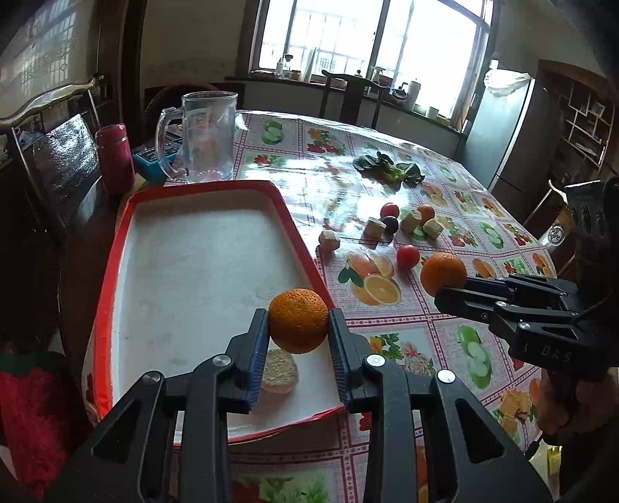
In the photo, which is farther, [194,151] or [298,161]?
[298,161]

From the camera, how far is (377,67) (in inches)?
49.30

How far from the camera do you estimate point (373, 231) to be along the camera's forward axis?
0.319 metres

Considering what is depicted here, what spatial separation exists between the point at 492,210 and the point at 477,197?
60 millimetres

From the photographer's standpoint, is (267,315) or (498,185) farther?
(498,185)

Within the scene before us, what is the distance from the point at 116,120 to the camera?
0.990 meters

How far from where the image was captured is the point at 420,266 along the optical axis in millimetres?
304

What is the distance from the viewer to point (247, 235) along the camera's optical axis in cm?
28.4

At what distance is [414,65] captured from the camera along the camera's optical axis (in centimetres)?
123.3

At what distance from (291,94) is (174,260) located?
5.133ft

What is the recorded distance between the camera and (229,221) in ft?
0.968

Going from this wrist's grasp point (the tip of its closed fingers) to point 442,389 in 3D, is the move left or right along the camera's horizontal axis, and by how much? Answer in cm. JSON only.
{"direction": "right", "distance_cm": 4.8}

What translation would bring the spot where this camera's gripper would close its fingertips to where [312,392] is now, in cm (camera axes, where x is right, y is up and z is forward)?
(1.2, -7.7, 3.9)

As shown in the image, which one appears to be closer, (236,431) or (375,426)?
(375,426)

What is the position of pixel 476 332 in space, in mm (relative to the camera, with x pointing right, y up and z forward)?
(231, -102, 233)

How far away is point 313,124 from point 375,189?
0.237 metres

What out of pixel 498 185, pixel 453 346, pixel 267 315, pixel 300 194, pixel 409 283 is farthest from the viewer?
pixel 498 185

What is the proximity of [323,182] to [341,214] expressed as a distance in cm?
9.4

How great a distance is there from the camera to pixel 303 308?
115 mm

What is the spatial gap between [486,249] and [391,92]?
156.2 cm

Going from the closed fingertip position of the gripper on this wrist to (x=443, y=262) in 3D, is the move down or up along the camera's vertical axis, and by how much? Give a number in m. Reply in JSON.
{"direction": "up", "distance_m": 0.029}

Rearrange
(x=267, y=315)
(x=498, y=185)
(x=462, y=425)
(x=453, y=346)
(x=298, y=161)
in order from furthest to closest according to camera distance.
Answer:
(x=498, y=185) > (x=298, y=161) > (x=453, y=346) > (x=267, y=315) > (x=462, y=425)

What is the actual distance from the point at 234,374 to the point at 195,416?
0.081ft

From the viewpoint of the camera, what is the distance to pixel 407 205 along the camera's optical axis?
421 millimetres

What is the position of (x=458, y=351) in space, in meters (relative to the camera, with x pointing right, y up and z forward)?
(0.185, -0.112, 0.213)

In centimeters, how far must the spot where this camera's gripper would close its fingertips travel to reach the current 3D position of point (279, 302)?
1.8

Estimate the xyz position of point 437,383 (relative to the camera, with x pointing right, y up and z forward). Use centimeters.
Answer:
(4.7, -4.4, 6.2)
